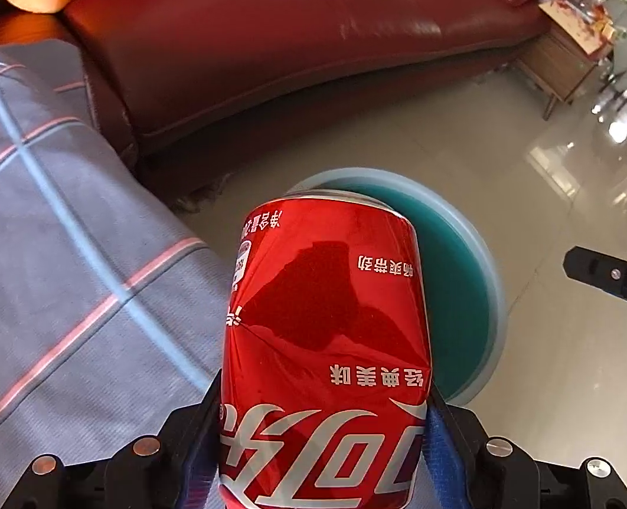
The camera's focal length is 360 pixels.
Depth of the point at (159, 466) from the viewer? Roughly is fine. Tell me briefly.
Relative to the camera, the point at (159, 466) sits at a depth of 64 millimeters.
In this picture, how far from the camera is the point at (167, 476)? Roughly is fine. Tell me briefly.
Looking through the camera, the point at (167, 476) is about 63 millimeters away.
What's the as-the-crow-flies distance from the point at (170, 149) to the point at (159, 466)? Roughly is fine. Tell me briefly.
The estimated distance from the point at (159, 466) to the point at (170, 149) is 511 millimeters.
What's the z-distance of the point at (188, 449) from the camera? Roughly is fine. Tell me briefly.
Relative to the camera, the point at (188, 449) sits at a depth of 71 millimeters.
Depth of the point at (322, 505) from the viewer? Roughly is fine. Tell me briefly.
From where the picture was taken, the point at (322, 505) is about 75 millimeters away.
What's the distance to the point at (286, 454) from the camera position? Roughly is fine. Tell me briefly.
The depth of the point at (286, 454) is 79 millimeters.
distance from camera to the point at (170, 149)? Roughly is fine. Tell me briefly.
The depth of the point at (170, 149) is 497 millimeters.
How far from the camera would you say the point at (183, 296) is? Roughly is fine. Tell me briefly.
From the lens, the point at (183, 296) is about 183 millimeters away.
